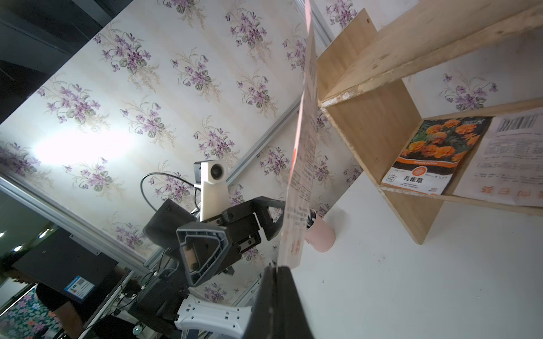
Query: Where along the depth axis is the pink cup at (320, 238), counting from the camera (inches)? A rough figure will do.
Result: 25 in.
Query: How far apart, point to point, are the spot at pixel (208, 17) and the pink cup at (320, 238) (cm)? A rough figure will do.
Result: 77 cm.
